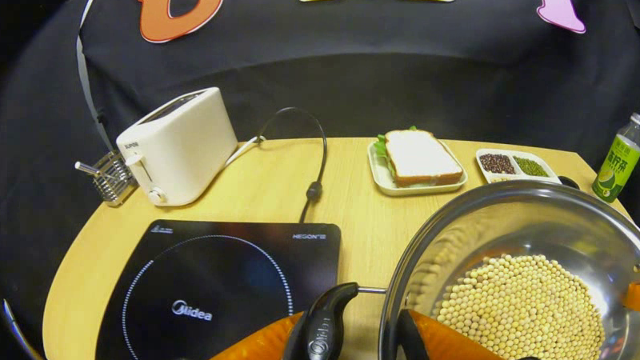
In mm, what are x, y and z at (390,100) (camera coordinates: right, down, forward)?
(148, -204, 529)

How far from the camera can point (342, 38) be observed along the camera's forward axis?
0.46 m

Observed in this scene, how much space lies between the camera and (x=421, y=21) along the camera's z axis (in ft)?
1.32

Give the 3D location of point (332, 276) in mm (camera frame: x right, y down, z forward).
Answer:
(9, 95, 209)

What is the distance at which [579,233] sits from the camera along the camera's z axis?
142 millimetres

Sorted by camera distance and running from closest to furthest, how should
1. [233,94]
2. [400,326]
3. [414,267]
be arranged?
[400,326]
[414,267]
[233,94]

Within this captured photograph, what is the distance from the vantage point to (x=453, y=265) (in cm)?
17.0

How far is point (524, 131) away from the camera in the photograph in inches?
19.45

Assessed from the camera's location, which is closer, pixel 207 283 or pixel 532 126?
pixel 207 283

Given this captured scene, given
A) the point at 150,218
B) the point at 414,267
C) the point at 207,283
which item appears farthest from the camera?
the point at 150,218

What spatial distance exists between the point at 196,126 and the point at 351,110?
1.093ft

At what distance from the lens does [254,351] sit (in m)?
0.09

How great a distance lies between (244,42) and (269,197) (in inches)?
15.97

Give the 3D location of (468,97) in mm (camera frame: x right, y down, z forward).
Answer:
(324, -227, 484)

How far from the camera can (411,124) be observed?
55.6 centimetres

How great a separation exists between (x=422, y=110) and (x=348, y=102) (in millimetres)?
168

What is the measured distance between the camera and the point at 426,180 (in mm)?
337

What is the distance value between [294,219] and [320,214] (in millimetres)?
36

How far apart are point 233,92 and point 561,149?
0.89 metres

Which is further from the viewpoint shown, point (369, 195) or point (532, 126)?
point (532, 126)

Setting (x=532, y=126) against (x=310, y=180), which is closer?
(x=310, y=180)

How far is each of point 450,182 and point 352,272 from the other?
0.683 ft

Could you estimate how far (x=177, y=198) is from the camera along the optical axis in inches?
14.85
